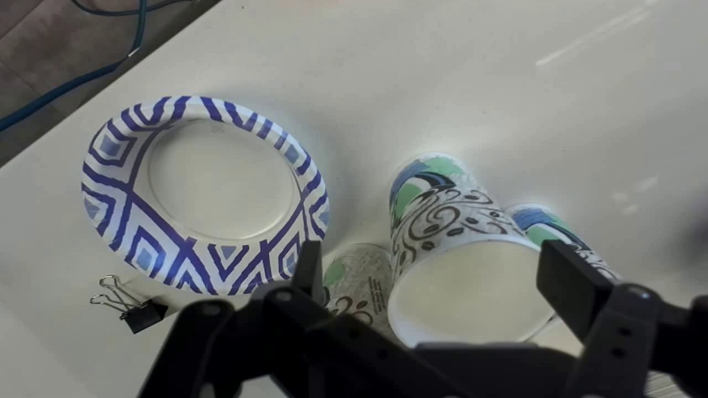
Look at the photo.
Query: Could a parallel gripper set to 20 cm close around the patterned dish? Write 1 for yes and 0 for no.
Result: 1
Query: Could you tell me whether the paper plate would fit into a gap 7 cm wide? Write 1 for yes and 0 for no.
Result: 0
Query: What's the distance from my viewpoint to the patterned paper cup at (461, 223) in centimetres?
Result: 19.5
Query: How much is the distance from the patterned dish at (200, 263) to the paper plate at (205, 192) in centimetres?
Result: 5.3
